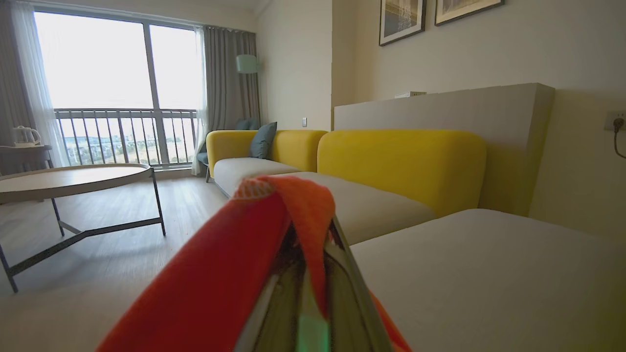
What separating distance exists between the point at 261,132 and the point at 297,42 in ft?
3.43

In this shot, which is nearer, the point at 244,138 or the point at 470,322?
the point at 470,322

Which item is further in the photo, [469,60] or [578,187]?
[469,60]

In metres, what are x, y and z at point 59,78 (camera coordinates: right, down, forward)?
(-2.906, -1.109, 2.646)

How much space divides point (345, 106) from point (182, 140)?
2589 millimetres

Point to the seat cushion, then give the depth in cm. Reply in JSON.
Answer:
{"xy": [489, 278], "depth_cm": 50.9}

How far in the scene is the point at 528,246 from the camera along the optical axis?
65.4 cm

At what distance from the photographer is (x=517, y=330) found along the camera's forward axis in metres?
0.37

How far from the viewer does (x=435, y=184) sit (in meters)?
1.07

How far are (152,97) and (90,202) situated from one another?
5.237 feet

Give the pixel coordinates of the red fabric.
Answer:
(234, 283)

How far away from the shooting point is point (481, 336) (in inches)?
14.21

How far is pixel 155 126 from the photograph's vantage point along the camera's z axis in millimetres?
3248

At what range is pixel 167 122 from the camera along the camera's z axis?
3330 mm

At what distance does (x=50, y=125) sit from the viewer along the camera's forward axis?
2588mm

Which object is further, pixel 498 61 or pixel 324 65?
pixel 324 65

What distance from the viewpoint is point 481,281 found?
0.50m

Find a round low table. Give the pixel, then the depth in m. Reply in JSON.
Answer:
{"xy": [74, 181], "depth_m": 1.092}

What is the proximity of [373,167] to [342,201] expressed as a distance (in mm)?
440

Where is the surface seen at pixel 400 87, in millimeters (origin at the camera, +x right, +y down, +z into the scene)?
(682, -671, 1860)
